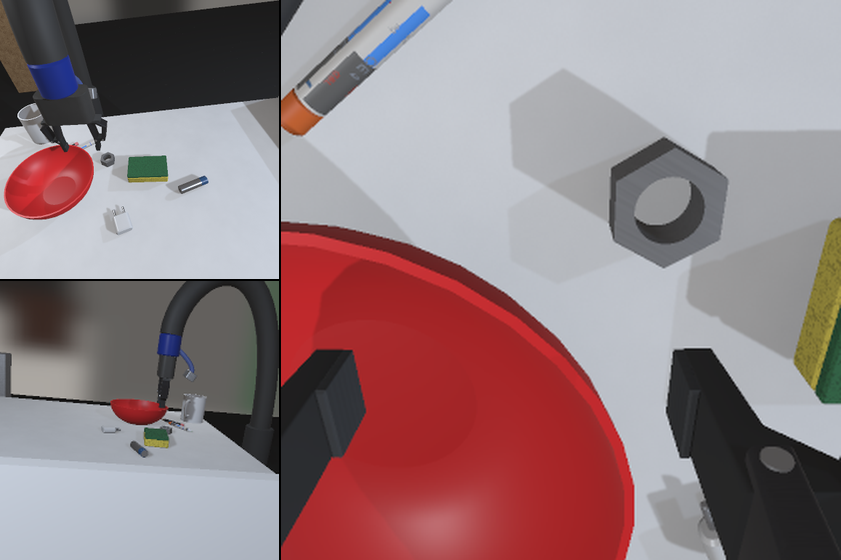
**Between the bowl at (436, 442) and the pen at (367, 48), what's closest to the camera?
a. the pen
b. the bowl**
a

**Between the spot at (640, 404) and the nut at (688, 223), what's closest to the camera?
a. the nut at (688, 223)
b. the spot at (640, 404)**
a

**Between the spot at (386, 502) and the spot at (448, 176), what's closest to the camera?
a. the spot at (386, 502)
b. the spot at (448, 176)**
b

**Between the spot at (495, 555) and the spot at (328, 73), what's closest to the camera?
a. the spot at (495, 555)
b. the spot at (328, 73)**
b

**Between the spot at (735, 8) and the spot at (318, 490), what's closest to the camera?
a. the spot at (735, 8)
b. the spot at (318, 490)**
a

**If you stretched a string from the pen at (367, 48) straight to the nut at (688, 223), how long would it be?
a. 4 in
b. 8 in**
a

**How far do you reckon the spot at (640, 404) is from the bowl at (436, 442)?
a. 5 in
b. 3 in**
b

